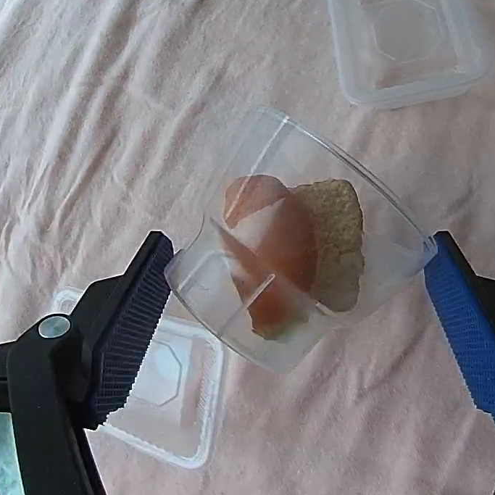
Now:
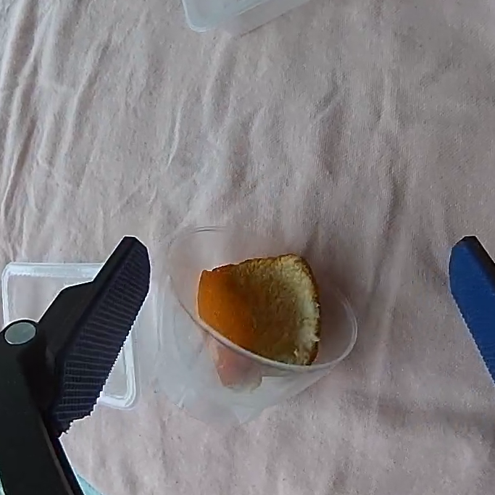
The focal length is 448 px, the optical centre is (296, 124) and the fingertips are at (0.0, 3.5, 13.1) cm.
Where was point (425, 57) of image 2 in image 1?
out of view
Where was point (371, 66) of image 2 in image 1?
out of view
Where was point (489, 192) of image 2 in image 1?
out of view
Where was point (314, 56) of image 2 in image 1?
[455, 155]
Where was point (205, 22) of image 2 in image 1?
[359, 94]
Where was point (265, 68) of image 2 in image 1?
[403, 153]
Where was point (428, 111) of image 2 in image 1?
out of view
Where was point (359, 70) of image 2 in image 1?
out of view
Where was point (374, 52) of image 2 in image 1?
out of view
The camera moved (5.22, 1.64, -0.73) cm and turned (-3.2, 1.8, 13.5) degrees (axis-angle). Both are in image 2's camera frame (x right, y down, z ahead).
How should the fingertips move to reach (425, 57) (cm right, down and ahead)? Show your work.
In image 1: out of view, so can't triangulate
Depth ≈ 16.9 cm
Right of the camera ≈ 5.1 cm
Down from the camera ≈ -2.6 cm
Offset = (right, down, depth) − fingertips = (5.1, -2.6, 16.9) − (0.0, 3.5, 13.1) = (5.1, -6.1, 3.8) cm
Between the fingers? no
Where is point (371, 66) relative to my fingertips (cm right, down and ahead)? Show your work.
In image 1: out of view, so can't triangulate
Depth ≈ 17.5 cm
Right of the camera = (x − centre x) × depth ÷ focal length = (371 − 296) × 17.5 ÷ 448 = 2.9 cm
Down from the camera = (y − centre y) × depth ÷ focal length = (66 − 124) × 17.5 ÷ 448 = -2.3 cm
Offset = (right, down, depth) − fingertips = (2.9, -2.3, 17.5) − (0.0, 3.5, 13.1) = (2.9, -5.8, 4.4) cm
Between the fingers? no
